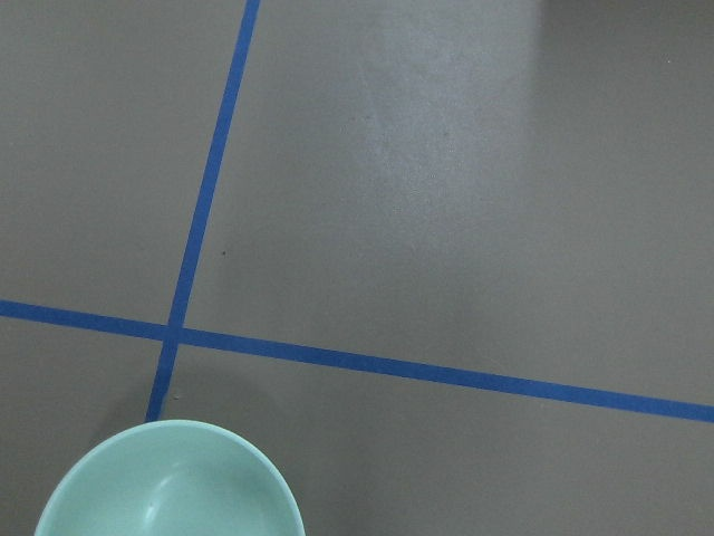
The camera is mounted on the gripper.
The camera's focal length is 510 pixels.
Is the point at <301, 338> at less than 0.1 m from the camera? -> No.
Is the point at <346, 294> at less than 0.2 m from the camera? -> No.
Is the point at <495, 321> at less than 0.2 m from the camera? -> No.
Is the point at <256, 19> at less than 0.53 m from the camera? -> Yes.
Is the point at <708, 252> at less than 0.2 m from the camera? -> No.
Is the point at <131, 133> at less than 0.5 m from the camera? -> Yes.
